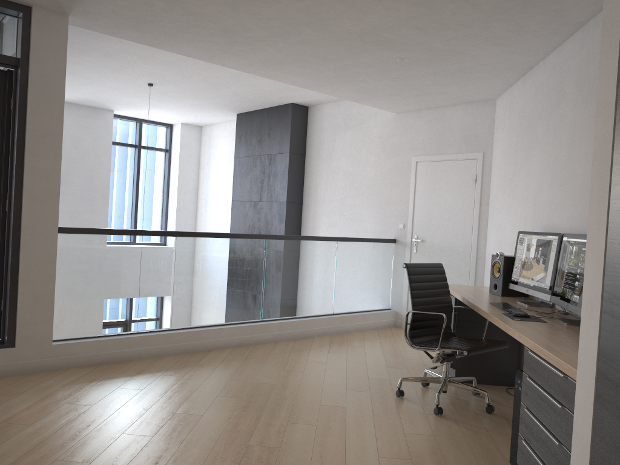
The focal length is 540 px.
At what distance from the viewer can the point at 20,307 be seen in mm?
3956

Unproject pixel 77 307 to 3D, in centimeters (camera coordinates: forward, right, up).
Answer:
(431, -187, -60)

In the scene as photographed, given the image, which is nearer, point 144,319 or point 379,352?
point 144,319

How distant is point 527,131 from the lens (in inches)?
185

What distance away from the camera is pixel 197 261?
499cm

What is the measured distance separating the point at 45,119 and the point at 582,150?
12.5ft

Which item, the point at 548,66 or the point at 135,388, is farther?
the point at 548,66

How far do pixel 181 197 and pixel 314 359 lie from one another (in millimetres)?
6339

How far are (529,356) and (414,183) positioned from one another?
164 inches

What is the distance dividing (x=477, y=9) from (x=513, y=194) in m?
2.02

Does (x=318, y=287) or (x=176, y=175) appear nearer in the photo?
(x=318, y=287)

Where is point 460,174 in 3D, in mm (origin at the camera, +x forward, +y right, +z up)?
(6117, 1714, 666)

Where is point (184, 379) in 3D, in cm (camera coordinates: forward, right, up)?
(408, -95, -112)

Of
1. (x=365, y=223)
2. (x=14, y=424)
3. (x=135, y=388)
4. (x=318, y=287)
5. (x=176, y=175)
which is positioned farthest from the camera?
(x=176, y=175)

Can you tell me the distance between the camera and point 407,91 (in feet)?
18.8

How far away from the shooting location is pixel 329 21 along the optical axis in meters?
3.85

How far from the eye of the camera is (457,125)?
20.2ft

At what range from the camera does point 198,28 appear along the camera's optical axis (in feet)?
13.6

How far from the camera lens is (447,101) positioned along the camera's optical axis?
604 cm

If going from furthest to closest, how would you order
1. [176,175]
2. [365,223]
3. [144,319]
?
1. [176,175]
2. [365,223]
3. [144,319]

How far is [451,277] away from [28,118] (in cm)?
451

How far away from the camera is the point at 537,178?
14.4ft

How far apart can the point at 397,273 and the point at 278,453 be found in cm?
412
